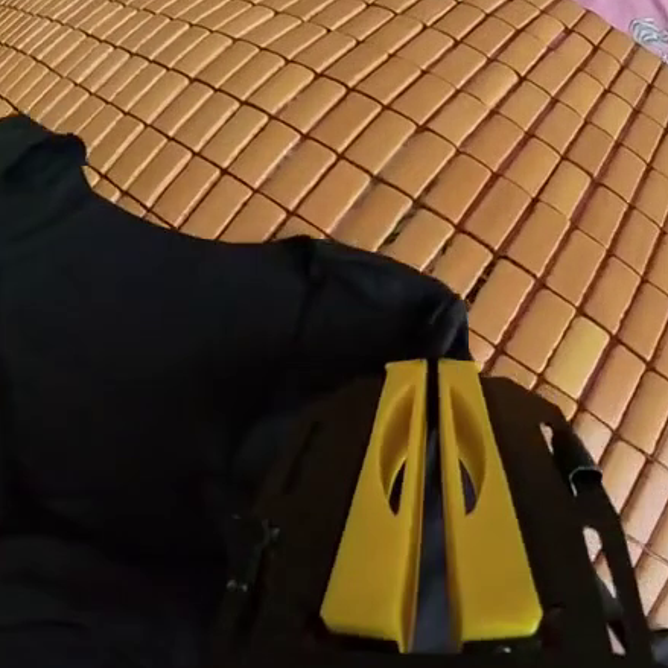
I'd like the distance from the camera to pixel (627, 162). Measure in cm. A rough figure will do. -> 20 cm.
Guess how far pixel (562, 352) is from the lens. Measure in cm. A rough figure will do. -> 17 cm.
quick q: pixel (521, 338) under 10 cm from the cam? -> No.
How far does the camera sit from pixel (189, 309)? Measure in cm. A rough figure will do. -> 19 cm.
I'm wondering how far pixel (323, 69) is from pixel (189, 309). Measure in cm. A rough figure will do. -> 16 cm.
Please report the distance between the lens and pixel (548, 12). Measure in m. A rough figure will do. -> 0.23 m.
